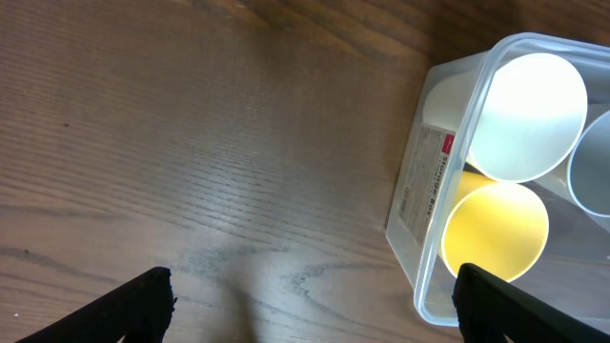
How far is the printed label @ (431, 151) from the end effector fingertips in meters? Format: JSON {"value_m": 0.158}
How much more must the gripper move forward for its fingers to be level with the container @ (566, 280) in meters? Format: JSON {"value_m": 0.178}
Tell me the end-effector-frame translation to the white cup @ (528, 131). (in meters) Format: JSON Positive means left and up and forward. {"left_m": -0.141, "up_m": 0.010, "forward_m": 0.116}
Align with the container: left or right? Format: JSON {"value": "right"}
